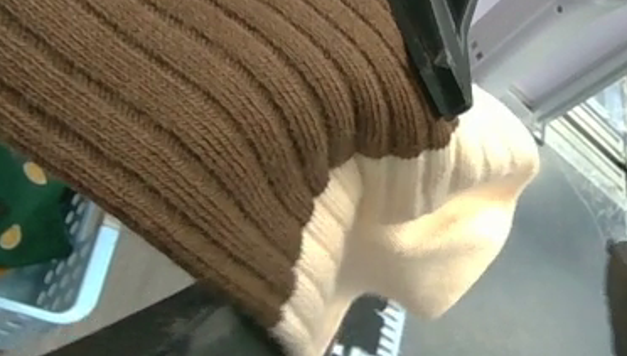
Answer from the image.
Based on this photo, what's the distance between the spot at pixel (610, 193) and the spot at pixel (182, 46), in cm? Tell me briefly.
107.3 centimetres or so.
Based on this photo, what's the distance between the spot at pixel (380, 41) and the spot at pixel (235, 159), in cm? Tell me briefly.
3.2 centimetres or so.
Based on this photo, what's the distance between the spot at pixel (250, 250) and the spot at pixel (192, 152), in cm? Tell me briefly.
1.7 centimetres or so.
Estimate the camera's range to the spot at pixel (250, 250). Answer in cm. Tell me briefly.
Estimated at 11.0 centimetres.
